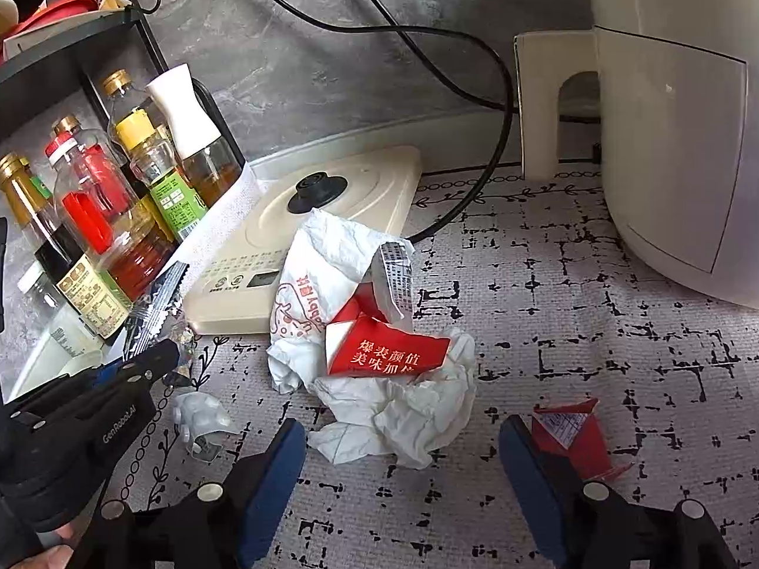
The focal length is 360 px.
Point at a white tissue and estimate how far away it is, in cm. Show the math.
Location: (333, 251)
Opposite edges: (268, 357), (366, 226)
Apparent span = √((366 - 268)² + (357 - 226)²) = 164 px
True span ≈ 8.7 cm
Depth = focal length × true span / apparent span = 360 × 8.7 / 164 = 19.1 cm
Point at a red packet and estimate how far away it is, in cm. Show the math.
Location: (375, 349)
Opposite edges: (341, 342), (431, 369)
Apparent span = √((431 - 341)² + (369 - 342)²) = 94 px
True span ≈ 4.3 cm
Depth = focal length × true span / apparent span = 360 × 4.3 / 94 = 16.5 cm
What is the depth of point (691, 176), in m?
0.11
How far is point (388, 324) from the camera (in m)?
0.17
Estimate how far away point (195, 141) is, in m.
0.29
